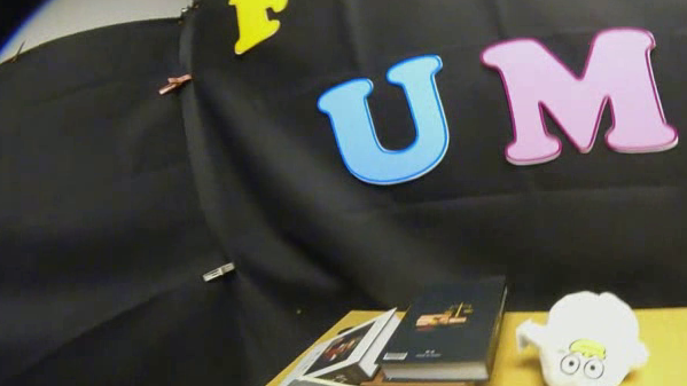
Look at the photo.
Depth to pixel x=379, y=369, please. Reply in plain English.
20in or so.
Is pixel x=673, y=149 or is pixel x=332, y=231 the farther one from the camera? Reply in plain English.
Looks like pixel x=332, y=231.
How far apart are pixel x=398, y=36 and pixel x=478, y=109 in real space, point to point? Reply in plain English.
I'd say 11in.
Which one is farther, camera-wise: pixel x=453, y=235 or pixel x=327, y=167? Reply in plain English.
Pixel x=327, y=167 is more distant.
Pixel x=398, y=36 — depth? Reply in plain English.
The depth is 31in.
Need depth of pixel x=478, y=109 from the camera. Reply in plain English.
Looks like 29in.
